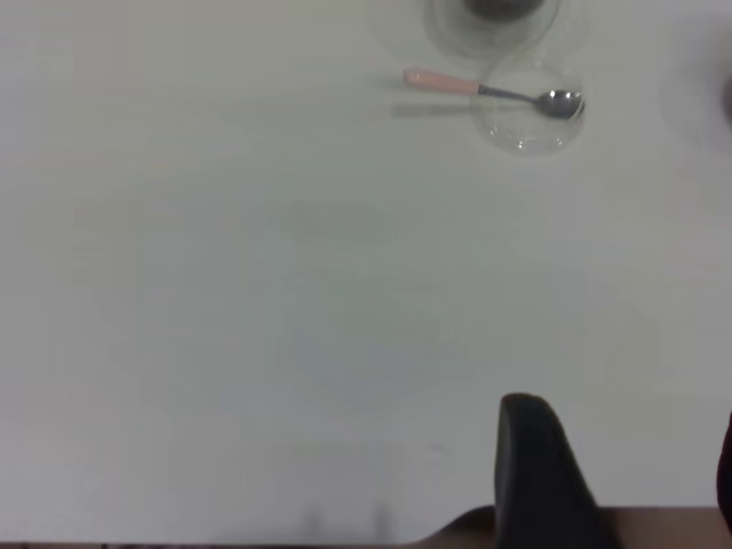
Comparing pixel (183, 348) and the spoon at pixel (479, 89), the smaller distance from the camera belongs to pixel (183, 348).
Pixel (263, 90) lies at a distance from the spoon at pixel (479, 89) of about 17.3 centimeters.
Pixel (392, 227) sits 52.5 centimeters from the camera.
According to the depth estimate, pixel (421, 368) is 48.8 centimeters from the camera.
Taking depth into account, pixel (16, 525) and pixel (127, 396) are 10.1 centimeters apart.
